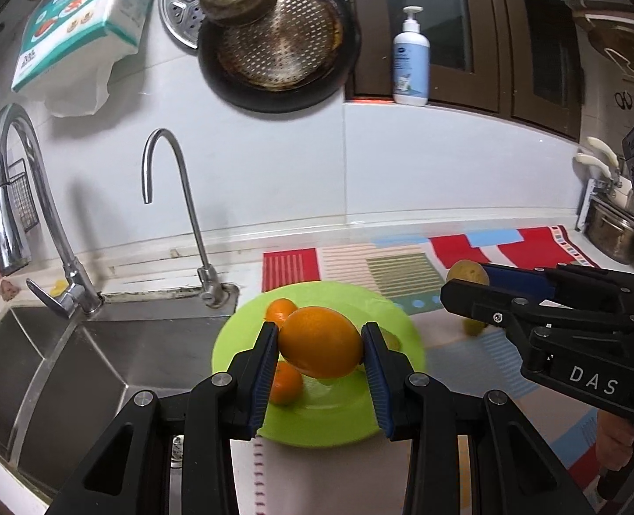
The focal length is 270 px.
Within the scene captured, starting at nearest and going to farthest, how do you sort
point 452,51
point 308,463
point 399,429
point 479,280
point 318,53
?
point 399,429
point 479,280
point 308,463
point 318,53
point 452,51

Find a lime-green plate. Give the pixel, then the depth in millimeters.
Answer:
(323, 423), 198 millimeters

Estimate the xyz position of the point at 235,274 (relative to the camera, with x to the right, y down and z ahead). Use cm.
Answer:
(-13.4, 2.7, 42.7)

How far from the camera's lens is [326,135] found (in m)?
0.380

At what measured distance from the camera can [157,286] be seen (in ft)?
1.358

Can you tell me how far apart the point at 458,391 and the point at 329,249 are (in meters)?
0.297

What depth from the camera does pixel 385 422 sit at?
0.070 metres

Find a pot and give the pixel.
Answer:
(612, 231)

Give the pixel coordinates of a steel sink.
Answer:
[60, 365]

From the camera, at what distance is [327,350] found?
103 millimetres

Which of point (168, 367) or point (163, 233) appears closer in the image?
point (168, 367)

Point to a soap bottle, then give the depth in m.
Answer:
(411,59), 0.325 m

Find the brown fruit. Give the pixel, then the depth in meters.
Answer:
(467, 271), 0.133 meters

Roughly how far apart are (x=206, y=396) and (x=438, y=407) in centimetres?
6.8

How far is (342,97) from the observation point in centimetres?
35.0

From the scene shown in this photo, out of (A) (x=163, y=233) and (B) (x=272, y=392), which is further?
(A) (x=163, y=233)

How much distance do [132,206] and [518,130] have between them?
754 mm

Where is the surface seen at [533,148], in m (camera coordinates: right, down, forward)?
(0.469, -0.240, 0.409)

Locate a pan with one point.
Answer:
(279, 47)

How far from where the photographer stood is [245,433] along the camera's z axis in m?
0.063

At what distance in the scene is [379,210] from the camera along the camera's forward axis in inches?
17.91

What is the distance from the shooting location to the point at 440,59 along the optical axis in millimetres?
382

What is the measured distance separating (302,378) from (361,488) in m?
0.114
